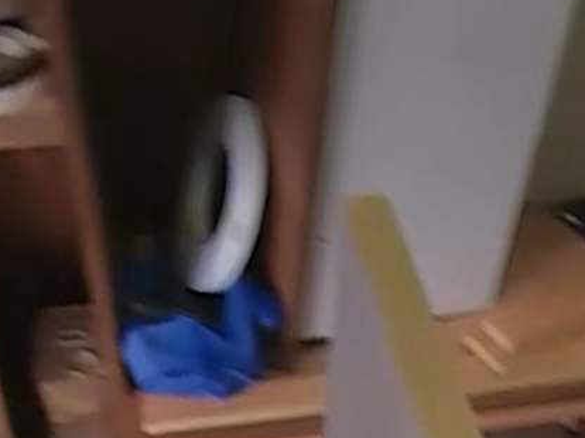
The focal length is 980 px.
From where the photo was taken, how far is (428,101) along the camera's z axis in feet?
4.596

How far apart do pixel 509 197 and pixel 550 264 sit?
0.130 metres

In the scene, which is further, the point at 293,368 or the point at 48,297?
the point at 48,297

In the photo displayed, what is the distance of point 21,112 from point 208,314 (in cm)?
39.4

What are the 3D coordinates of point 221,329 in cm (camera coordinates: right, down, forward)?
(-9.1, 14.2, 125.8)

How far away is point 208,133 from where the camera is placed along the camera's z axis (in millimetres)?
1351

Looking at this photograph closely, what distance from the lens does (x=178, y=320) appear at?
1254mm

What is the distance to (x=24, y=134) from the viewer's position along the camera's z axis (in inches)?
40.71

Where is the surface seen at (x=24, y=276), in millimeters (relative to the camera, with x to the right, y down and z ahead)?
(-388, 84, 1461)

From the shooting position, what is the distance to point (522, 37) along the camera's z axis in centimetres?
117.4

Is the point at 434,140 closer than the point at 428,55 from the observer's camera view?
No

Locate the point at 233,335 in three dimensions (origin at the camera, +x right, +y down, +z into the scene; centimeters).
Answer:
(-7.4, 14.9, 125.3)

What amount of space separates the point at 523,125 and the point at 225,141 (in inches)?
16.37

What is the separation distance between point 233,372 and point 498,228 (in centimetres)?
57.9

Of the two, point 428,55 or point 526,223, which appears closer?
point 428,55

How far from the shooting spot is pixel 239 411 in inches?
48.63

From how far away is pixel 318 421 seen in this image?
1.202 meters

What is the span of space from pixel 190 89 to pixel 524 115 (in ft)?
1.507

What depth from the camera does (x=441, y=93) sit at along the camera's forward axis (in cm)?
137.3

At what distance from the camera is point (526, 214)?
1.556 metres

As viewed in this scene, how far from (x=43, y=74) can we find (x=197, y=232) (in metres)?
0.477
